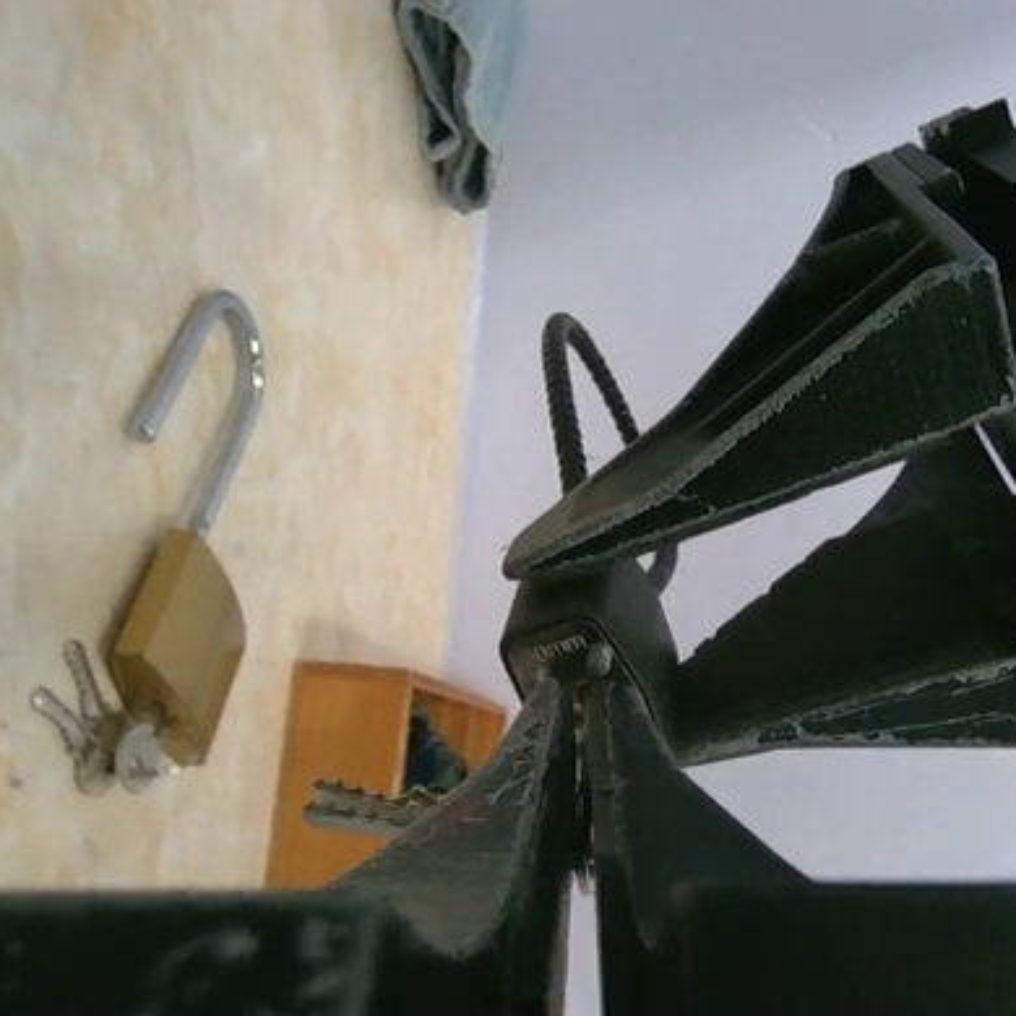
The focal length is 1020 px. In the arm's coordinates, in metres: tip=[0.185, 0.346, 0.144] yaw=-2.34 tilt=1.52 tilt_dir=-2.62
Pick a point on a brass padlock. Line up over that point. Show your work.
Brass padlock: pixel (178, 649)
Spot straight below the gripper: left of the picture
Error right in the picture ≈ 0.044 m
Error up in the picture ≈ -0.119 m
Picture right, in the arm's axes = (cos(yaw), sin(yaw)) = (cos(-2.34), sin(-2.34)) = (-0.696, -0.718)
Picture up, in the arm's axes = (-sin(yaw), cos(yaw)) = (0.718, -0.696)
Move = error right × picture right + error up × picture up = 0.044 × (-0.696, -0.718) + (-0.119) × (0.718, -0.696) = (-0.116, 0.051) m
Goal = tip + move = (0.185, 0.346) + (-0.116, 0.051) = (0.069, 0.397) m
Distance to move = √((-0.116)² + 0.051²) = 0.127 m
Lined up already (within 0.02 m)? 0.127 ≥ 0.02, so no
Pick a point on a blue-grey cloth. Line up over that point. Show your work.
Blue-grey cloth: pixel (462, 22)
Spot straight below the gripper: left of the picture
Error right in the picture ≈ 0.388 m
Error up in the picture ≈ -0.191 m
Picture right, in the arm's axes = (cos(yaw), sin(yaw)) = (cos(-2.34), sin(-2.34)) = (-0.696, -0.718)
Picture up, in the arm's axes = (-sin(yaw), cos(yaw)) = (0.718, -0.696)
Move = error right × picture right + error up × picture up = 0.388 × (-0.696, -0.718) + (-0.191) × (0.718, -0.696) = (-0.407, -0.146) m
Goal = tip + move = (0.185, 0.346) + (-0.407, -0.146) = (-0.222, 0.200) m
Distance to move = √((-0.407)² + (-0.146)²) = 0.432 m
Lined up already (within 0.02 m)? 0.432 ≥ 0.02, so no
